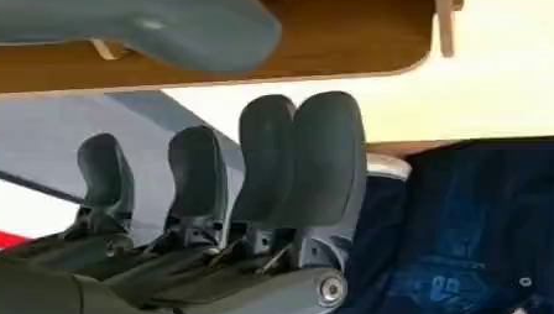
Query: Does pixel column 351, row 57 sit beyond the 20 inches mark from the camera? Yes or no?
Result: No
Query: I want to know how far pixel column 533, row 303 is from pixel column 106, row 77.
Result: 25.2 inches
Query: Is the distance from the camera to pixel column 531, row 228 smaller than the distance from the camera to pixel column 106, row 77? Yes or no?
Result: No
